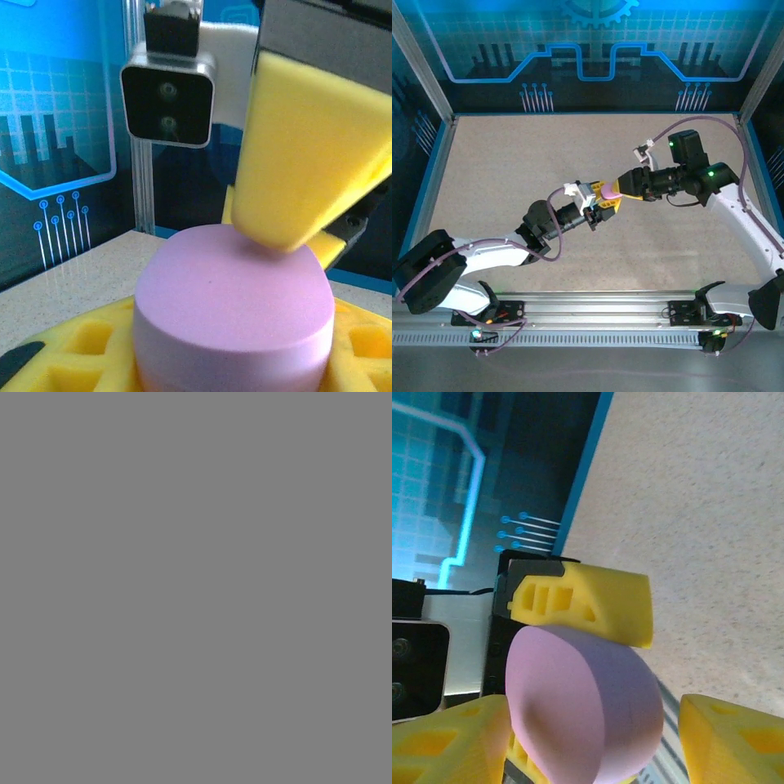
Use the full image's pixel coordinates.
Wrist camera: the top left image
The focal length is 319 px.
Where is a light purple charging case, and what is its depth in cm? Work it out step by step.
Position in the image: (232, 310)
Edges: (135, 308), (334, 308)
Size in pixels = 334 - 135 = 199 px
Real size ≈ 3.5 cm
Distance = focal length * real size / size in pixels = 319 * 3.5 / 199 = 5.6 cm
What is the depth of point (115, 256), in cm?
68.0
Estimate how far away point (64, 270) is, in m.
0.621
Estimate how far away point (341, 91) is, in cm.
6.0
